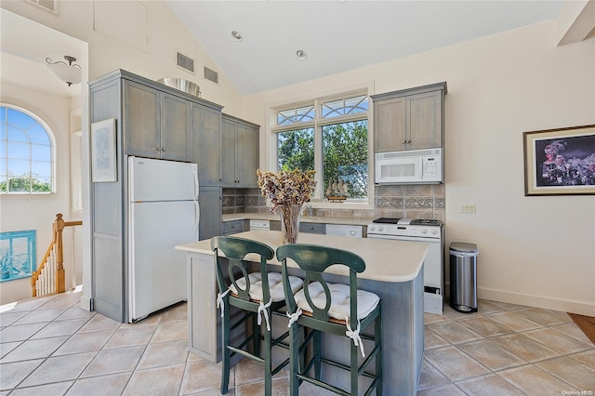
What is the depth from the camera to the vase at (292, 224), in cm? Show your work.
Edges: (292, 205), (294, 243)
True span across the view ≈ 26.5 cm
Span in the image = √((294 − 292)² + (243 − 205)²) = 38 px
Focal length ≈ 270 px
Depth = focal length × true span / span in the image = 270 × 26.5 / 38 = 188.3 cm
